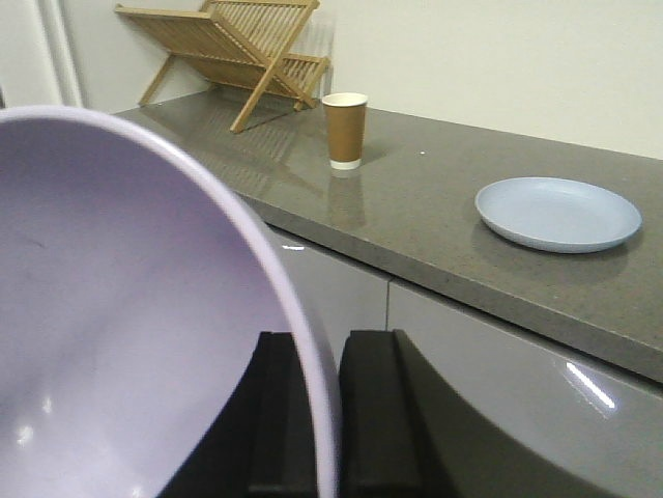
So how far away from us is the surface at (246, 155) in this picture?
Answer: 110.5 cm
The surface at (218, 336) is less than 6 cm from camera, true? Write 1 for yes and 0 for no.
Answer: 0
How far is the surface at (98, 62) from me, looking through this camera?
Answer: 138.1 cm
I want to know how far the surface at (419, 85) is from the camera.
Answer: 129.0 cm
